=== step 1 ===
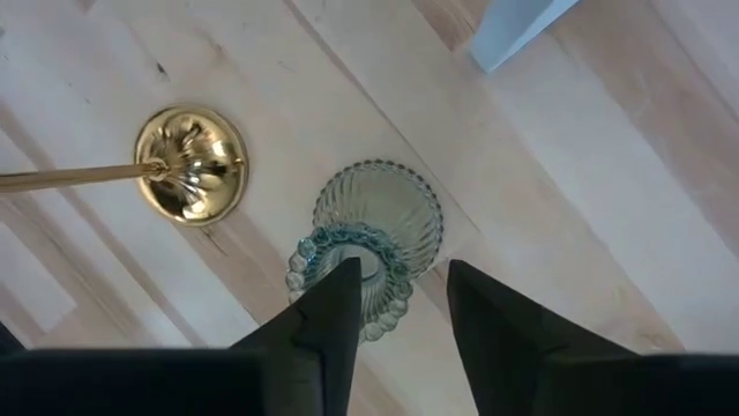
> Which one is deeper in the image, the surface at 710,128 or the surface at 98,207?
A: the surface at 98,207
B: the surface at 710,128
A: the surface at 98,207
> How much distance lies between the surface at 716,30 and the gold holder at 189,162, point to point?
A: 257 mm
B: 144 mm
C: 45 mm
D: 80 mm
A: 257 mm
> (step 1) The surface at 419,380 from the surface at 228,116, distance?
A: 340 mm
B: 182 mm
B: 182 mm
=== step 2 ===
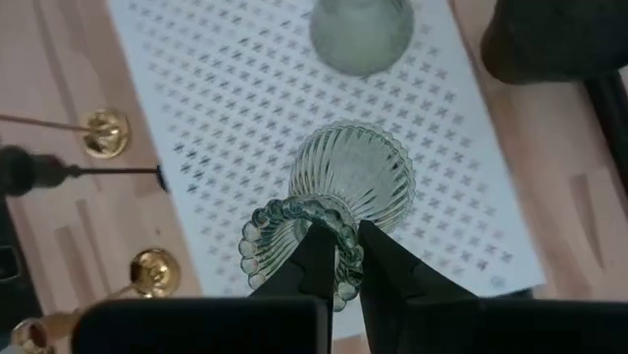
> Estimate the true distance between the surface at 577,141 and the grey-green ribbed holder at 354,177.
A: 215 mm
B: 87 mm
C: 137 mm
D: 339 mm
D: 339 mm
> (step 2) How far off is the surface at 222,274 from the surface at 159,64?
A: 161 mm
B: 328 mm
A: 161 mm
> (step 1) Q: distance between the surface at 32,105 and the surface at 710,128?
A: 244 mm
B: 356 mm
B: 356 mm
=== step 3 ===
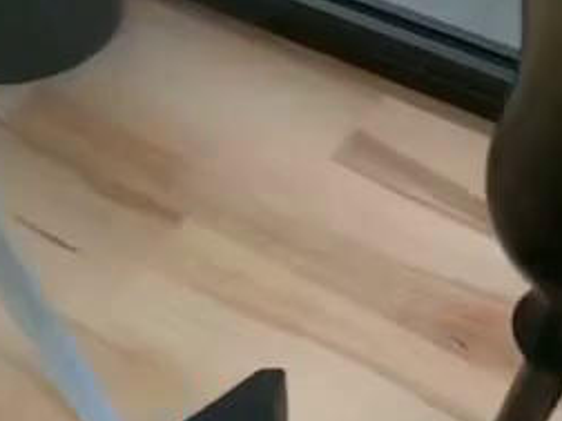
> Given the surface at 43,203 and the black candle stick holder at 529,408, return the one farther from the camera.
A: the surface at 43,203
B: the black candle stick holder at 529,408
A: the surface at 43,203
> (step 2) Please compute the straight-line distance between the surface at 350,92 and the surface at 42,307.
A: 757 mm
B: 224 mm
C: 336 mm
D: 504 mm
D: 504 mm
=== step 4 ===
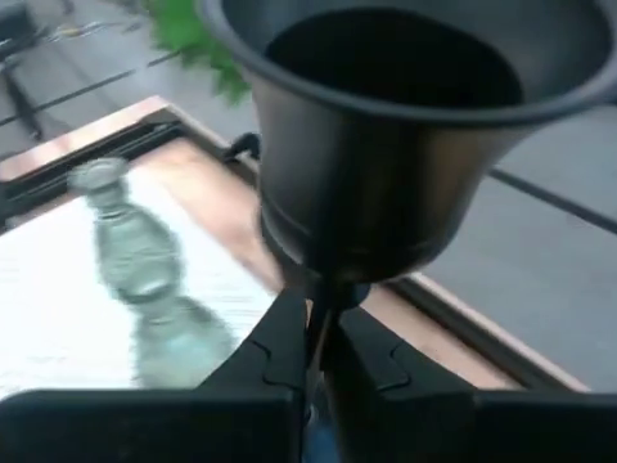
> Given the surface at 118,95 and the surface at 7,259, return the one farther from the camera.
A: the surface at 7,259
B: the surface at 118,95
B: the surface at 118,95
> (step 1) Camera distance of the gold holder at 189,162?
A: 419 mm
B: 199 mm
B: 199 mm
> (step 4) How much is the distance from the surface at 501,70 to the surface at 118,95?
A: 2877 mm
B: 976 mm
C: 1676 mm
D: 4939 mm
A: 2877 mm
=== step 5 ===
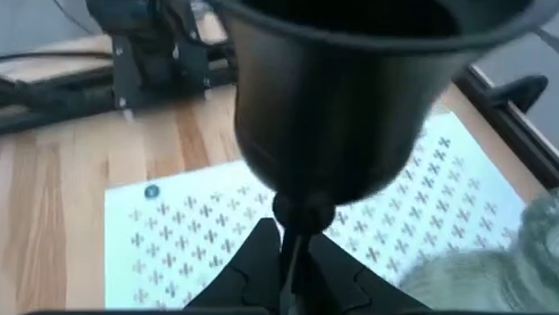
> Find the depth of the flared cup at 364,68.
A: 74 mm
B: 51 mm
B: 51 mm
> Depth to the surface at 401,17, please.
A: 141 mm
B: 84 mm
B: 84 mm
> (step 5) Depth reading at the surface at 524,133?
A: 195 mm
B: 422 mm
B: 422 mm
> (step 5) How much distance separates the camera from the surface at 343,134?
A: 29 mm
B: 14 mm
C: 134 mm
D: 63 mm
D: 63 mm
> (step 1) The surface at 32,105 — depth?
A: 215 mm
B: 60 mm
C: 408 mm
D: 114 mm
A: 215 mm
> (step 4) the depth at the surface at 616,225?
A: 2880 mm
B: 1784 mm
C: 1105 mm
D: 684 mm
B: 1784 mm
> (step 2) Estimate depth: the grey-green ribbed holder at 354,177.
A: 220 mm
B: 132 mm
B: 132 mm
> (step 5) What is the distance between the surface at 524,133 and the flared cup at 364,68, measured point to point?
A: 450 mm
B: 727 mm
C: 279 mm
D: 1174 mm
A: 450 mm
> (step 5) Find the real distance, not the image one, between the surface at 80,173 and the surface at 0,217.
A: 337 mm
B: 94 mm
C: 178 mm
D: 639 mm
B: 94 mm
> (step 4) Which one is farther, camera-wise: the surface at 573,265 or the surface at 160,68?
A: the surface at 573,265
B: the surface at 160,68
B: the surface at 160,68
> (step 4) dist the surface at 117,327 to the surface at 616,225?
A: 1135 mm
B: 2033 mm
B: 2033 mm
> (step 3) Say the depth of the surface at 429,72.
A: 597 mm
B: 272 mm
B: 272 mm
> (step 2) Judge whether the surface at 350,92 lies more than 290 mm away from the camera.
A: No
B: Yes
A: No
